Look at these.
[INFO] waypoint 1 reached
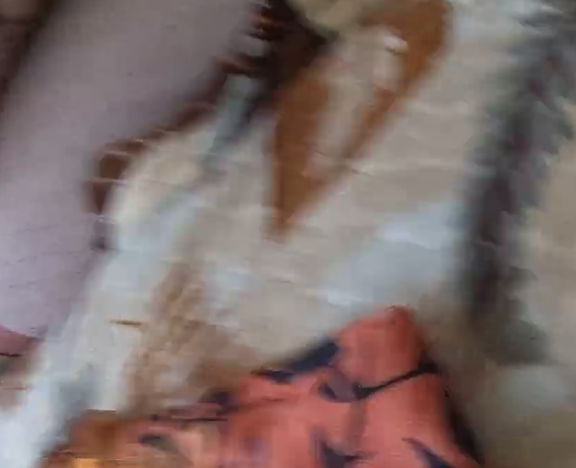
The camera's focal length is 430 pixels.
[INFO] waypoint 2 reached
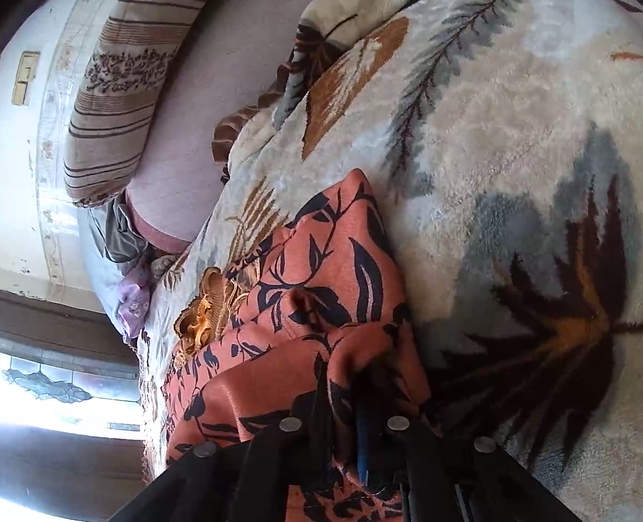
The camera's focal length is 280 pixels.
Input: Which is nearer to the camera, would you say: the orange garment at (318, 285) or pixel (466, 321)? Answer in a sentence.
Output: I'd say pixel (466, 321).
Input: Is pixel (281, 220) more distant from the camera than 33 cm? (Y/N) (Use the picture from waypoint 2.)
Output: N
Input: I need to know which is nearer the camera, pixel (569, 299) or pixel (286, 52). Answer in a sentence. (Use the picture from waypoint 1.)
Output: Pixel (569, 299) is in front.
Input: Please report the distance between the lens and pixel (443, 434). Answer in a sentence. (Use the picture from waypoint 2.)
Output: That's 8.7 cm.
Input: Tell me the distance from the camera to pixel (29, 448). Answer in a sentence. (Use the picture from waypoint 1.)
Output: It's 34.3 cm away.
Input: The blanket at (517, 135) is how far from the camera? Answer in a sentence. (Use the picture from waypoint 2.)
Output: The depth is 8.9 cm.
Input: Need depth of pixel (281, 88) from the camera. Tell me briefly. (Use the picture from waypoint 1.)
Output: Maybe 25.9 cm.
